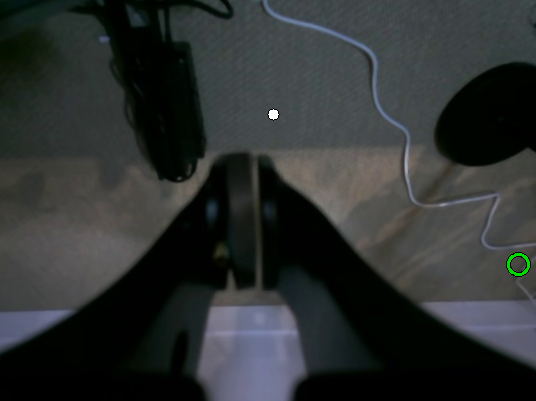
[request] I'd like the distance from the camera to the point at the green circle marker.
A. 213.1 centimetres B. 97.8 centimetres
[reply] B
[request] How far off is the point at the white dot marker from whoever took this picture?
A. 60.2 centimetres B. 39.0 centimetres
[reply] A
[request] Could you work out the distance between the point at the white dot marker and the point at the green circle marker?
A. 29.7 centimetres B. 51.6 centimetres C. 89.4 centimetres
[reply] C
